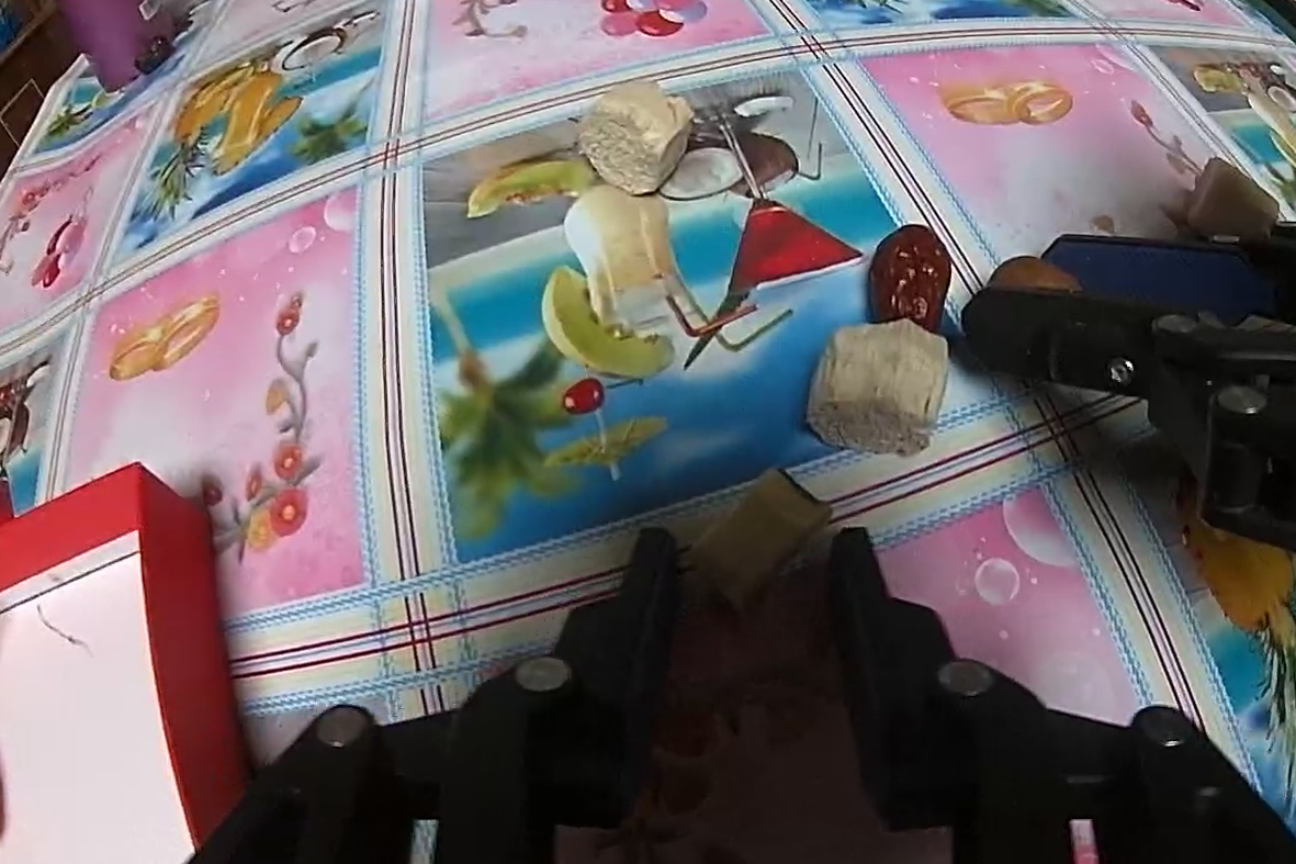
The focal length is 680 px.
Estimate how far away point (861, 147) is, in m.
0.185
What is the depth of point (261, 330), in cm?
15.3
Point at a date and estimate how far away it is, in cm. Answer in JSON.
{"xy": [911, 275], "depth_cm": 14.6}
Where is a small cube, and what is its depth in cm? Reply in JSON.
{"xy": [759, 535], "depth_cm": 11.0}
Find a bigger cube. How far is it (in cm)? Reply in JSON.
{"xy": [878, 390], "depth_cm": 12.2}
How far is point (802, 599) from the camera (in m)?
0.123
